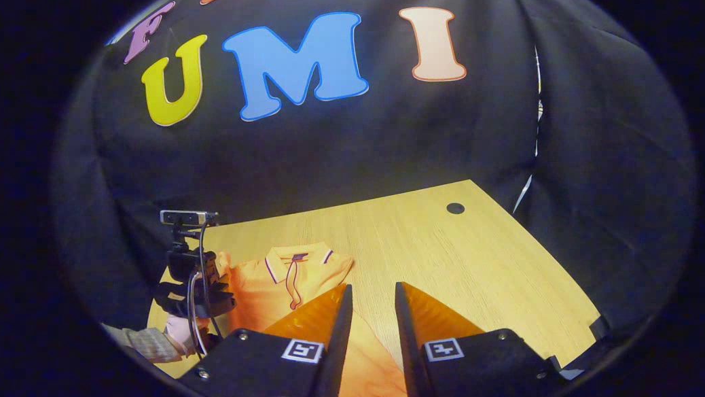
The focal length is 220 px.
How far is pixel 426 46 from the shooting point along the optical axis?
1.459 feet

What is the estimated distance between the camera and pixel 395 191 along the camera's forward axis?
708mm

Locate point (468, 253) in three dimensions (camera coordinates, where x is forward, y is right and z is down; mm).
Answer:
(418, 252, 141)

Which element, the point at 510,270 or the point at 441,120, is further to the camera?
the point at 441,120

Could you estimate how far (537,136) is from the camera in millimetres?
545

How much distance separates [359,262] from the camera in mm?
473

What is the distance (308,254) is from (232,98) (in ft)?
1.729

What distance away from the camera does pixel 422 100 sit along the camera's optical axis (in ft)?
1.790

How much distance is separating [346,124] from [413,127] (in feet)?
0.650

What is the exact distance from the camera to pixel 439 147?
0.630 m

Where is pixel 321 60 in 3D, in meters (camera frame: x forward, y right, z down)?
(0.464, -0.092, -0.409)

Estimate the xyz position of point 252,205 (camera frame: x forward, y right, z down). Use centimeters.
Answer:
(68.0, -33.6, 2.8)

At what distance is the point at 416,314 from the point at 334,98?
579mm

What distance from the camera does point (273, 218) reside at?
0.699 metres

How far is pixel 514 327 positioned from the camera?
0.226 meters

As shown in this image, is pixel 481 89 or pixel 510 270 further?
pixel 481 89

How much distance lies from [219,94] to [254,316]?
2.093ft

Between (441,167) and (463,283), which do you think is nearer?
(463,283)

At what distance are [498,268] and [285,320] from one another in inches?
17.02

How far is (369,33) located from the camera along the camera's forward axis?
42.6cm

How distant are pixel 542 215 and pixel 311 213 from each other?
0.813 m
